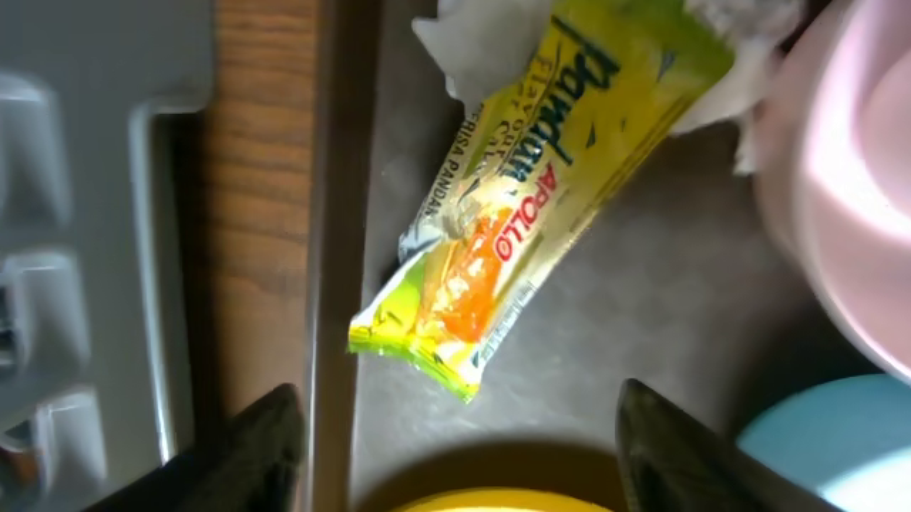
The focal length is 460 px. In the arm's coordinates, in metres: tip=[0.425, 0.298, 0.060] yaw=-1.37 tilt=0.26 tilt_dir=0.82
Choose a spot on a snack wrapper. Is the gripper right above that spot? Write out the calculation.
Snack wrapper: pixel (513, 214)
Spot straight below the gripper: (476, 334)
Offset right in the image ~ 0.010 m
Offset up in the image ~ 0.038 m
Image right, in the arm's axes = (cos(yaw), sin(yaw)) = (cos(-1.37), sin(-1.37)) = (0.199, -0.980)
Image up, in the arm's axes = (-sin(yaw), cos(yaw)) = (0.980, 0.199)
Move = offset right * image right + offset up * image up = 0.010 * (0.199, -0.980) + 0.038 * (0.980, 0.199) = (0.039, -0.002) m
Goal = tip + move = (0.425, 0.298) + (0.039, -0.002) = (0.464, 0.296) m
Distance to move = sqrt(0.039**2 + (-0.002)**2) = 0.039 m
Lined up (within 0.02 m)? 0.039 >= 0.02, so no
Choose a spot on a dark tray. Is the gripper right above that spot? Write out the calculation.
Dark tray: pixel (669, 313)
Spot straight below the gripper: (476, 334)
Offset right in the image ~ 0.062 m
Offset up in the image ~ 0.003 m
Image right, in the arm's axes = (cos(yaw), sin(yaw)) = (cos(-1.37), sin(-1.37)) = (0.199, -0.980)
Image up, in the arm's axes = (-sin(yaw), cos(yaw)) = (0.980, 0.199)
Move = offset right * image right + offset up * image up = 0.062 * (0.199, -0.980) + 0.003 * (0.980, 0.199) = (0.015, -0.060) m
Goal = tip + move = (0.425, 0.298) + (0.015, -0.060) = (0.440, 0.238) m
Distance to move = sqrt(0.015**2 + (-0.060)**2) = 0.062 m
Lined up (within 0.02 m)? 0.062 >= 0.02, so no
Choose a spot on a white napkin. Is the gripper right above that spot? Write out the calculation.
White napkin: pixel (469, 36)
Spot straight below the gripper: (476, 334)
Offset right in the image ~ -0.002 m
Offset up in the image ~ 0.083 m
Image right, in the arm's axes = (cos(yaw), sin(yaw)) = (cos(-1.37), sin(-1.37)) = (0.199, -0.980)
Image up, in the arm's axes = (-sin(yaw), cos(yaw)) = (0.980, 0.199)
Move = offset right * image right + offset up * image up = -0.002 * (0.199, -0.980) + 0.083 * (0.980, 0.199) = (0.081, 0.018) m
Goal = tip + move = (0.425, 0.298) + (0.081, 0.018) = (0.506, 0.316) m
Distance to move = sqrt(0.081**2 + 0.018**2) = 0.083 m
Lined up (within 0.02 m)? 0.083 >= 0.02, so no
